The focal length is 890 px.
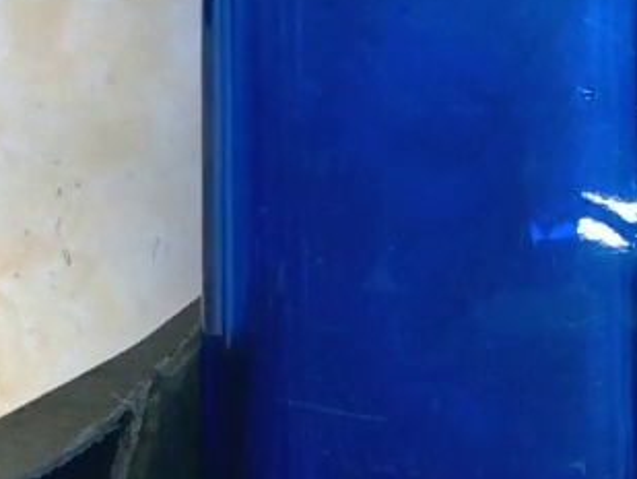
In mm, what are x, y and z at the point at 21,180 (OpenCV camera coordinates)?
(-66, -14, 211)

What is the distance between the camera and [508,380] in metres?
0.101

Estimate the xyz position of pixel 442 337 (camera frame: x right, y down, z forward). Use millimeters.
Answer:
(14, 11, 102)

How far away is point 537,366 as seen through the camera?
101 millimetres

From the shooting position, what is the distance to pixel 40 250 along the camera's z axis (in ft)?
0.689

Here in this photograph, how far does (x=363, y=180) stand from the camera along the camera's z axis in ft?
0.337

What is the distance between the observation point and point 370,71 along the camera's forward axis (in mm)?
102

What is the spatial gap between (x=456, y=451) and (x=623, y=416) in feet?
0.074

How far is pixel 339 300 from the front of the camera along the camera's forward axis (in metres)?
0.104

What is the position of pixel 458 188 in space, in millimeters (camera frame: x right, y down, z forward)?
(16, -6, 101)

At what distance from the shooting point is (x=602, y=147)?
0.099 meters

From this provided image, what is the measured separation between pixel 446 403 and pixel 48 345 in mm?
129

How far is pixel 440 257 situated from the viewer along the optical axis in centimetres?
10.2

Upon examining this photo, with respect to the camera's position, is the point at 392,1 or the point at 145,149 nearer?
the point at 392,1

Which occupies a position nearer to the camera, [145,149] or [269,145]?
[269,145]

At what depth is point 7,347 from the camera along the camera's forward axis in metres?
0.210

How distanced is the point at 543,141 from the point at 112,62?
13.5cm

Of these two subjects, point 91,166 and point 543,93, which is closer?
point 543,93

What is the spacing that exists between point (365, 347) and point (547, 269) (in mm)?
23

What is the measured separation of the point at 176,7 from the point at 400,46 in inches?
4.70
